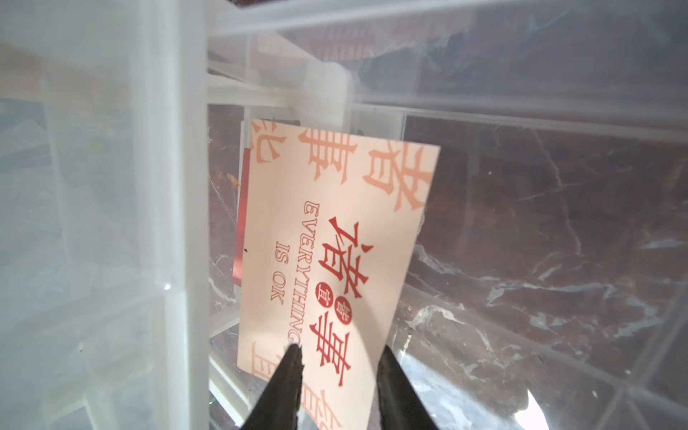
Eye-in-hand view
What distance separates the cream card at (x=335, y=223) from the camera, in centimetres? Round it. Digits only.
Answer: 11
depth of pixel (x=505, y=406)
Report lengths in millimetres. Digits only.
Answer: 148
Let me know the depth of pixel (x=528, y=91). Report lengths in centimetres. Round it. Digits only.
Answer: 13
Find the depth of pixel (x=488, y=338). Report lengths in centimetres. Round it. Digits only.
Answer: 15
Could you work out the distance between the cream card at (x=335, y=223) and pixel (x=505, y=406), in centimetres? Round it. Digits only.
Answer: 15
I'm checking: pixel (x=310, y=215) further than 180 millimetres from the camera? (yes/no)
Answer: no
